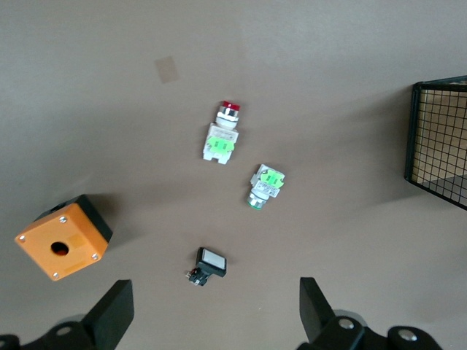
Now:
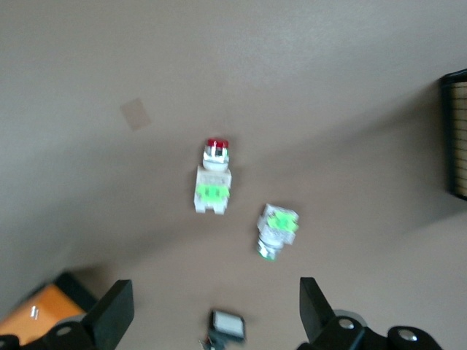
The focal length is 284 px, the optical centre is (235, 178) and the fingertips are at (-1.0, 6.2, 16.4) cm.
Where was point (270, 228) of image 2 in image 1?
[262, 183]
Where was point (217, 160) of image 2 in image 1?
[228, 119]
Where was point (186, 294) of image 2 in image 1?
[182, 230]
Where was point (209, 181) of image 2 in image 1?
[220, 135]
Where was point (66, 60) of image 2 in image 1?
[114, 12]
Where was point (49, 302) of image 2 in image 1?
[73, 215]
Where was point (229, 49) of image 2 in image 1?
[253, 28]
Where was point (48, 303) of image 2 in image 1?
[72, 215]
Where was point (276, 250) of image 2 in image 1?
[263, 201]
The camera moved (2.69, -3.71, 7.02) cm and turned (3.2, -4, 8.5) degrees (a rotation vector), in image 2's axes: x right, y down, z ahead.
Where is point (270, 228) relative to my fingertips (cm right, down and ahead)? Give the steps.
Match in image 1: (262, 183)
Lens distortion: small
Corrected for the turn = (262, 183) rotated by (-3.2, 4, -8.5) degrees = (284, 193)
Disparity in y = 193 - 228 = -35 px
Pixels from centre = 193 - 178 = 15 px
Depth = (focal length × move down - pixels from centre × move ahead) / disparity = (284 × (-3.71) - 15 × 7.02) / (-35) = (-1053.64 - 105.3) / (-35) = -1158.94 / (-35) = 33.1 cm
Right of the camera = (x - centre x) × depth / focal length = (270 - 235) × 33.1 / 284 = 4.1 cm
Down from the camera = (y - centre y) × depth / focal length = (228 - 178) × 33.1 / 284 = 5.8 cm
Offset = (right, down, depth) - fingertips = (4.1, 5.8, 33.1) - (-1.0, 6.2, 16.4) = (5.1, -0.4, 16.7) cm
Would the fingertips close on that exact spot? no
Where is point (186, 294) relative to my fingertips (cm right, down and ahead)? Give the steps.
Match in image 1: (182, 230)
Lens distortion: small
Corrected for the turn = (182, 230) rotated by (-3.2, 4, -8.5) degrees = (211, 252)
Disparity in y = 252 - 294 = -42 px
Pixels from centre = 252 - 178 = 74 px
Depth = (focal length × move down - pixels from centre × move ahead) / disparity = (284 × (-3.71) - 74 × 7.02) / (-42) = (-1053.64 - 519.48) / (-42) = -1573.12 / (-42) = 37.5 cm
Right of the camera = (x - centre x) × depth / focal length = (186 - 235) × 37.5 / 284 = -6.5 cm
Down from the camera = (y - centre y) × depth / focal length = (294 - 178) × 37.5 / 284 = 15.3 cm
Offset = (right, down, depth) - fingertips = (-6.5, 15.3, 37.5) - (-1.0, 6.2, 16.4) = (-5.5, 9.1, 21.1) cm
Would the fingertips close on that exact spot? no
